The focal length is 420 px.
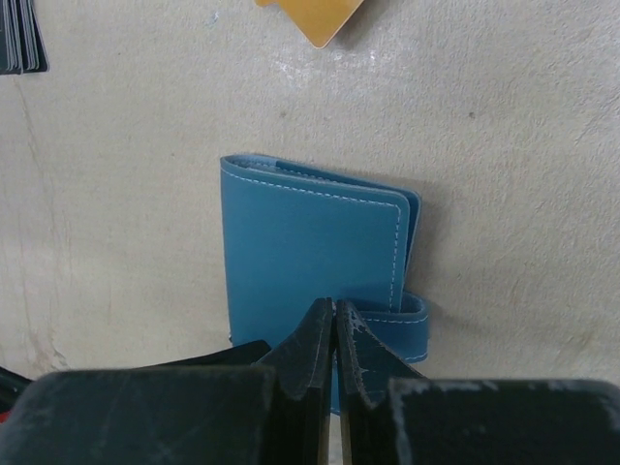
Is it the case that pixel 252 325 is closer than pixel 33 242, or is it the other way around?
pixel 252 325

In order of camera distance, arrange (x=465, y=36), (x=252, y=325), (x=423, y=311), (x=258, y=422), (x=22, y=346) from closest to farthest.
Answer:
(x=258, y=422) → (x=465, y=36) → (x=423, y=311) → (x=252, y=325) → (x=22, y=346)

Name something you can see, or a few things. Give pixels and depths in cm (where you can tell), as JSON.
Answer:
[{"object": "strap", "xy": [401, 325], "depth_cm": 14.5}, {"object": "holder", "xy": [310, 243], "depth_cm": 15.0}, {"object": "orange-gold credit card", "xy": [315, 15]}]

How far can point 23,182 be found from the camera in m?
0.25

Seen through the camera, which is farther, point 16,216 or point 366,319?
point 16,216

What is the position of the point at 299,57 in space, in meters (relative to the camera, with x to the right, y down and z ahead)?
(-0.003, -0.062, 0.149)

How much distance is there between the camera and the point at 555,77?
115 mm

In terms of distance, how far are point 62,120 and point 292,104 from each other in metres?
0.13

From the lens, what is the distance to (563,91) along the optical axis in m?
0.12

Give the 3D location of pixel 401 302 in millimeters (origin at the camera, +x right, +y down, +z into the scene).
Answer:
(33, 25, 147)

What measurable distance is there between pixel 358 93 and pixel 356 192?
0.04 meters

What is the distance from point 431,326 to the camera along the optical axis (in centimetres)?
16.0

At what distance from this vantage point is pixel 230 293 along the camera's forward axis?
17.7cm

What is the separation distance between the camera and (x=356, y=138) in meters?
0.15

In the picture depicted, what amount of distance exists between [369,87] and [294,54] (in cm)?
3.0

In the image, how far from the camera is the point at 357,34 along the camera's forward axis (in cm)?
13.7

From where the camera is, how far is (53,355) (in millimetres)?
311

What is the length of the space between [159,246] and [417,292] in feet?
0.43
